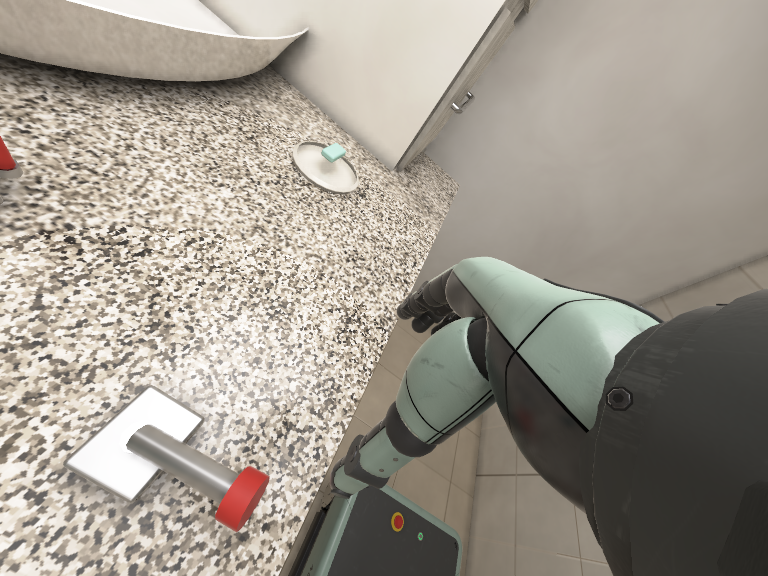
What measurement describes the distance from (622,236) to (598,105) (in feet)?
1.749

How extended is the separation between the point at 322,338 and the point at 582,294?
1.164 ft

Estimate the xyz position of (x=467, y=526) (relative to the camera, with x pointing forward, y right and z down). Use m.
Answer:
(1.255, 0.390, 1.113)

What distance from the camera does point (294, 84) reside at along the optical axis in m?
0.705

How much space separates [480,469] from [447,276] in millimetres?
1658

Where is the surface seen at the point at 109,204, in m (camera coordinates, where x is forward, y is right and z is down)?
(0.331, -0.338, -0.103)

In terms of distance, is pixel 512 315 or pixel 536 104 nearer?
pixel 512 315

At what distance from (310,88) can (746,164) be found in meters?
1.387

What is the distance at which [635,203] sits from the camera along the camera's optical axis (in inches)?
41.15

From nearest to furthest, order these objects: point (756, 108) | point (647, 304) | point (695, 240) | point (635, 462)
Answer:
1. point (635, 462)
2. point (756, 108)
3. point (695, 240)
4. point (647, 304)

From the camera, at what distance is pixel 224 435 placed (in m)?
0.277

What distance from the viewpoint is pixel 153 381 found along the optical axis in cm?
27.0

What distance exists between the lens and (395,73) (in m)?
0.611

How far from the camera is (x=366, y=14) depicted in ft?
1.857

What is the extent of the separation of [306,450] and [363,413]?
104.4cm

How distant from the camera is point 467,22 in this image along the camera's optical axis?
519mm

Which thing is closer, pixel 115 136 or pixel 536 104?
pixel 115 136

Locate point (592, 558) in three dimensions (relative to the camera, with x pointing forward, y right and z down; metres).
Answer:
(0.863, 0.669, 0.868)

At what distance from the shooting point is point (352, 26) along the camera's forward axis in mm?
587

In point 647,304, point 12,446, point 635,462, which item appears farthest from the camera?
point 647,304

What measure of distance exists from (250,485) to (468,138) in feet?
4.179

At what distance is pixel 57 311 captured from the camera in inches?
10.20

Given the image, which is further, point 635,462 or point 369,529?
point 369,529
